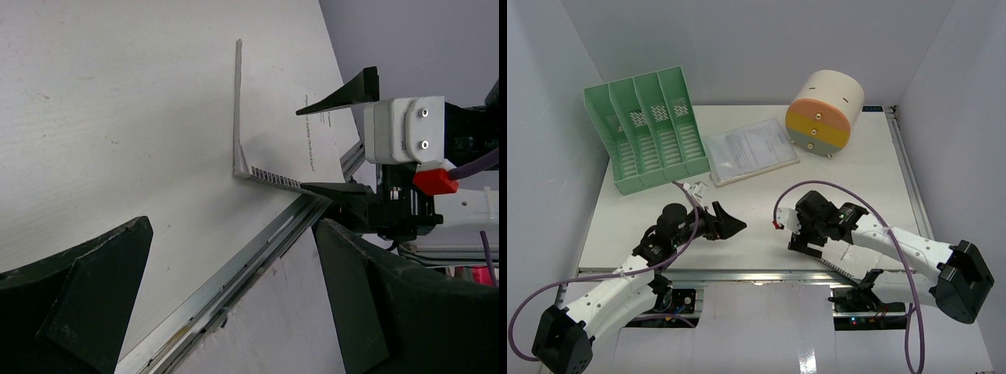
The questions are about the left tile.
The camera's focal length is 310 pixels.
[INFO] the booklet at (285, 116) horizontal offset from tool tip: 6.3 cm right.
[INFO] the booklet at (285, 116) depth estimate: 44.4 cm.
